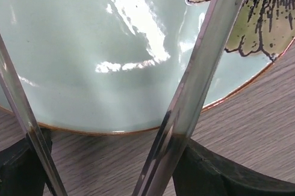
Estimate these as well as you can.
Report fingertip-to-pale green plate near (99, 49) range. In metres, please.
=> 0.051 metres
